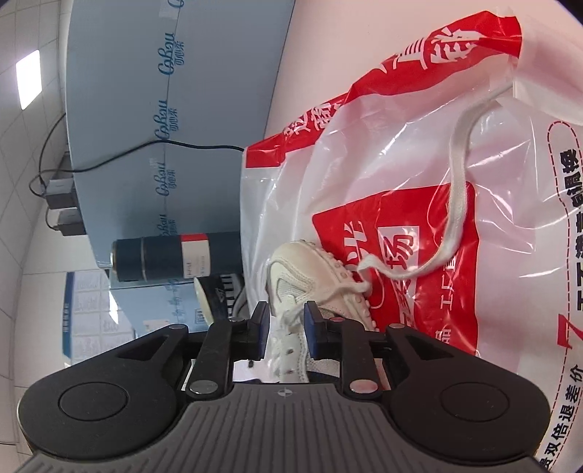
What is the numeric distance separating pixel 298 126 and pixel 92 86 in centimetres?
26.0

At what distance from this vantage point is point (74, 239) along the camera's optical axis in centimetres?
239.7

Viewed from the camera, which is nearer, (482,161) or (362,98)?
(482,161)

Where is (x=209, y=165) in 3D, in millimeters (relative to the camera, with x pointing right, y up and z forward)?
(-103, 111, 368)

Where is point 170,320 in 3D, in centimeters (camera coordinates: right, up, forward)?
(-31.5, -22.1, 70.7)

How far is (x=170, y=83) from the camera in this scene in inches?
10.62

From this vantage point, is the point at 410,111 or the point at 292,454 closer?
the point at 292,454

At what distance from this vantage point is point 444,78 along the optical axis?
0.295 ft

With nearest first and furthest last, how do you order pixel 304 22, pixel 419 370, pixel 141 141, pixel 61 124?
pixel 419 370 < pixel 304 22 < pixel 141 141 < pixel 61 124

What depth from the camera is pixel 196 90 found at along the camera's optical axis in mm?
290

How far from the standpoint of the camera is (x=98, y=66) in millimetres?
216

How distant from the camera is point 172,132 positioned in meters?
0.316

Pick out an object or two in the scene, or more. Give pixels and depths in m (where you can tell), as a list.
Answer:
- shoe (292, 262): 0.184 m
- long lace (457, 189)

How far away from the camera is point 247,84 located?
30.9cm

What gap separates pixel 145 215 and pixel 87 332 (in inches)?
91.50

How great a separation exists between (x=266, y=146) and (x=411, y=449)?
0.998ft

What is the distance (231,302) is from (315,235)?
258 mm

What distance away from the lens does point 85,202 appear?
0.324 metres
